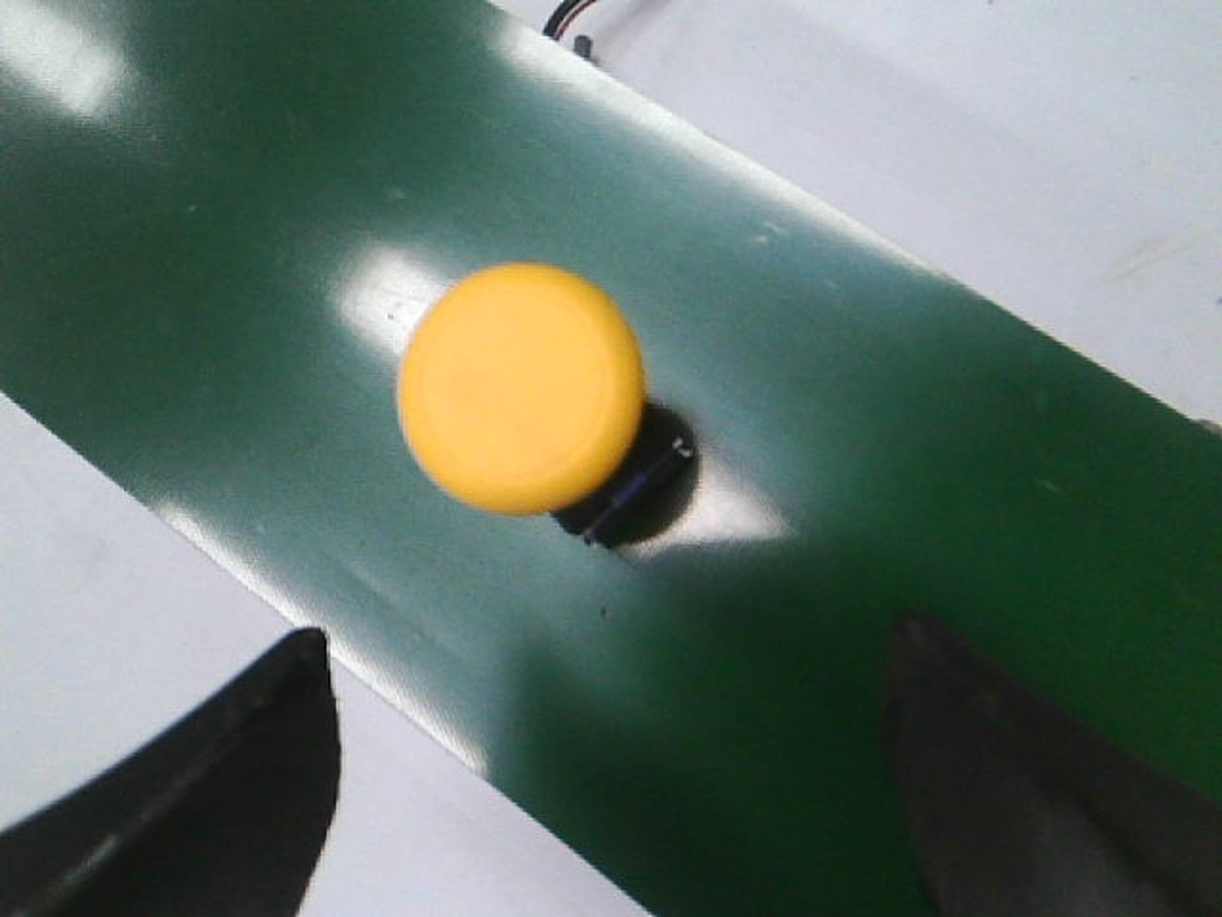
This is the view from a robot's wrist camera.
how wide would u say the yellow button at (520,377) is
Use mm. It measures about 37 mm.
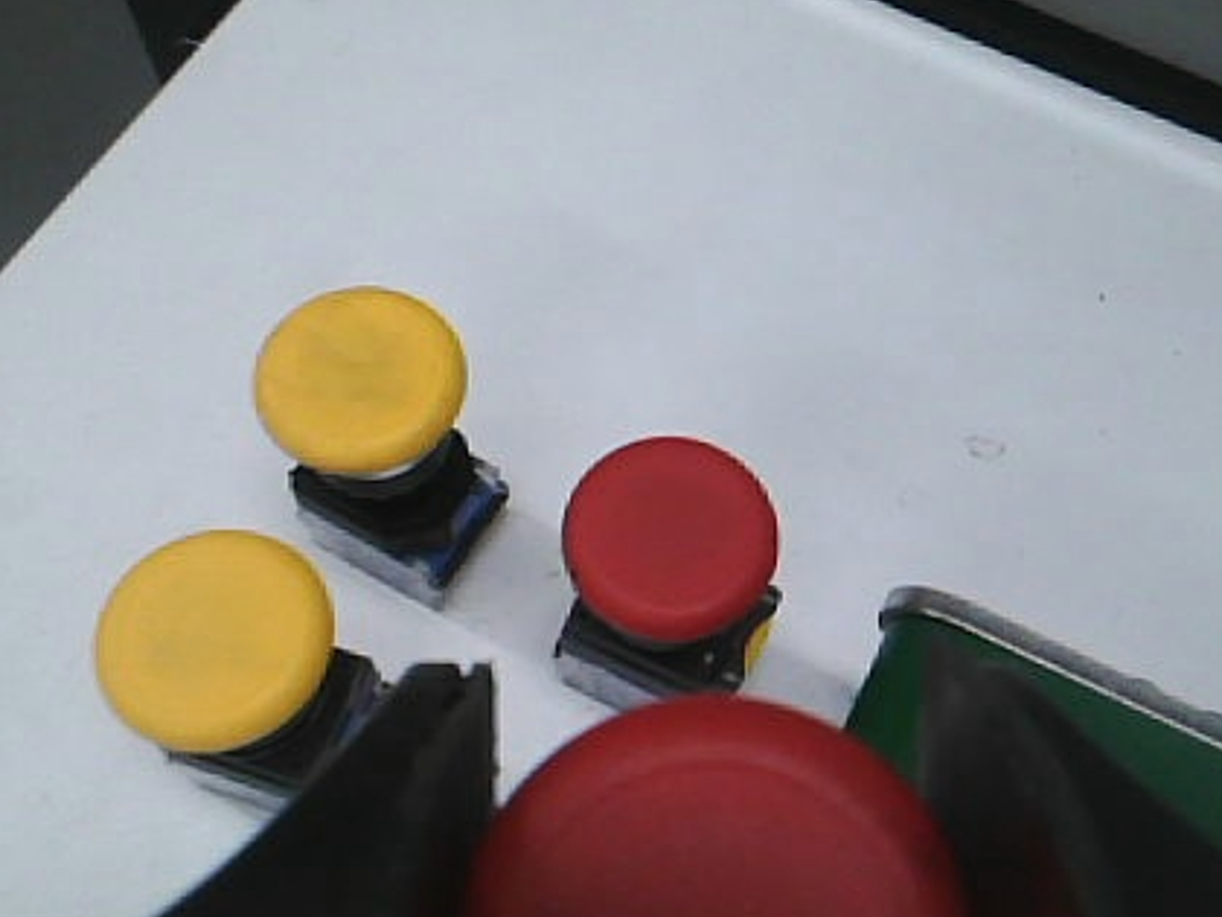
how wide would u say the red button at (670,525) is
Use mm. It measures about 36 mm.
